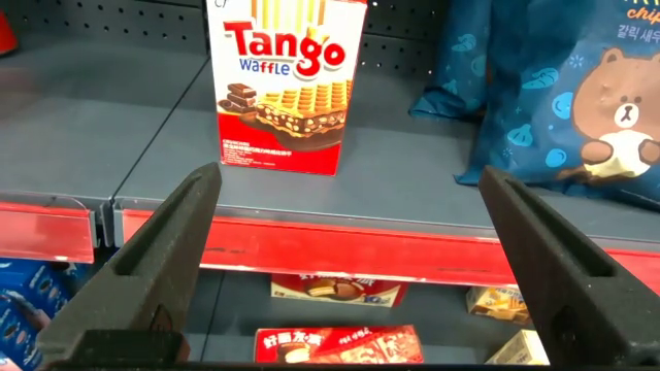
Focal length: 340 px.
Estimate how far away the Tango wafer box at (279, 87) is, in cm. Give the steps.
True size ≈ 9.6 cm
Endpoints: (215, 87), (352, 87)
Apparent size = 352 - 215 = 137 px
Depth = focal length × true size / apparent size = 340 × 9.6 / 137 = 23.8 cm
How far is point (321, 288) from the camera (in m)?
0.670
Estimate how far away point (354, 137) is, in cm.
33.8
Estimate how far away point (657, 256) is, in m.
0.265
